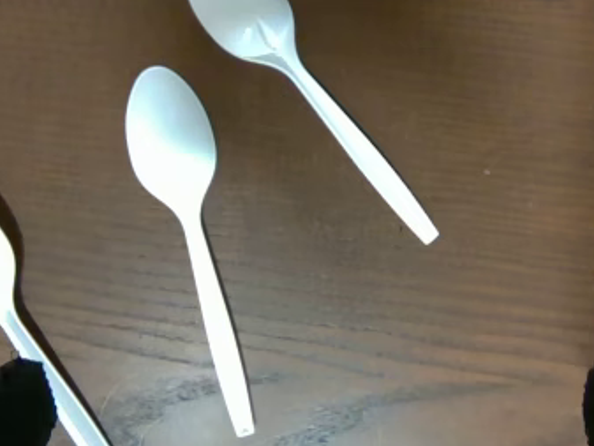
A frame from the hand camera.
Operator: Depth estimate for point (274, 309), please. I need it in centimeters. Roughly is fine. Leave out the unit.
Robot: 26
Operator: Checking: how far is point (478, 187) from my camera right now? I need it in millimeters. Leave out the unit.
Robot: 263
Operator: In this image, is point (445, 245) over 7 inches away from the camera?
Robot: yes
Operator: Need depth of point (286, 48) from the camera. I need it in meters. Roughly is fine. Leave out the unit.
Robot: 0.25
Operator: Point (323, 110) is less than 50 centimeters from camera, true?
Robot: yes
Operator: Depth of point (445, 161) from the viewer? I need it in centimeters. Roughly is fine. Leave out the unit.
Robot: 26
